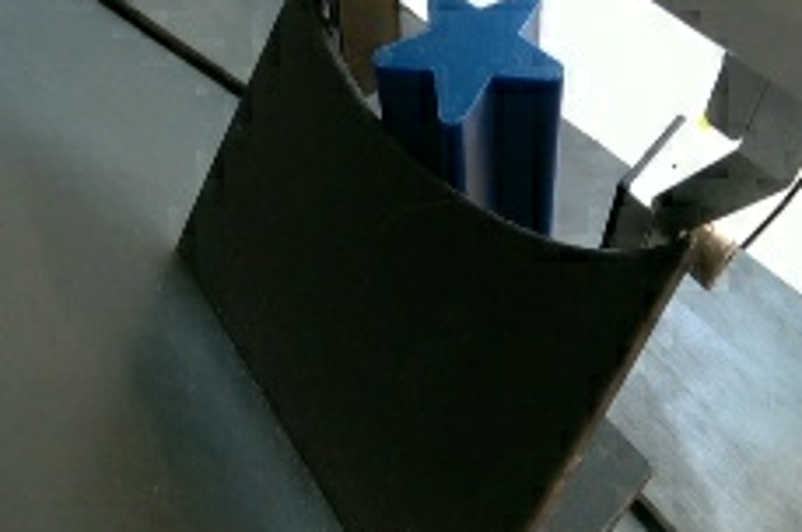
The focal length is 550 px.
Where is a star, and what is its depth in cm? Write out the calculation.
Position in the image: (474, 99)
Edge pixels: (384, 104), (559, 111)
Apparent size = √((559 - 384)² + (111 - 104)²) = 175 px
True size ≈ 4.1 cm
Distance = focal length · true size / apparent size = 550 · 4.1 / 175 = 12.9 cm
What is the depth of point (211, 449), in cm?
10.7
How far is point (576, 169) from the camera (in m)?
0.45
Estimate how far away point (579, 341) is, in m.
0.10
